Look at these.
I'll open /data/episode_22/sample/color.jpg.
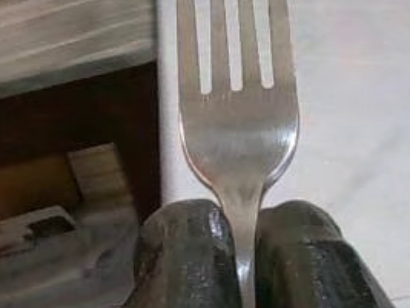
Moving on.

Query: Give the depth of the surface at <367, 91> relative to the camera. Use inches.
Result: ~14.2 in
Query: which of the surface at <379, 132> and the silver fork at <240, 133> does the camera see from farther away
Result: the surface at <379, 132>
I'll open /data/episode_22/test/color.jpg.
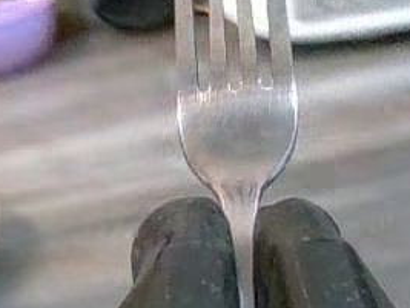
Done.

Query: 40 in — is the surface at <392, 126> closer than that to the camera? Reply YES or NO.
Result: YES
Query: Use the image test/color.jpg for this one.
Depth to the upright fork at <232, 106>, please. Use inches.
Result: ~4.6 in
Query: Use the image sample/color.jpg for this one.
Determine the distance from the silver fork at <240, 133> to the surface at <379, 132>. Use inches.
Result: ~8.4 in
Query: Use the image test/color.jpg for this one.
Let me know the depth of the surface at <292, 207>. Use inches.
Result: ~3.8 in
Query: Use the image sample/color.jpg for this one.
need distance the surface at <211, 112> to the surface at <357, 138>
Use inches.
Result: ~8.1 in
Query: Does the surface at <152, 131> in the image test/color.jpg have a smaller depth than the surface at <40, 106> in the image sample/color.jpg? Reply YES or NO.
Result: YES
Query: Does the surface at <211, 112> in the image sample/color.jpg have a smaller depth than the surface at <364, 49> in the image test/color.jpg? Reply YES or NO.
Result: YES
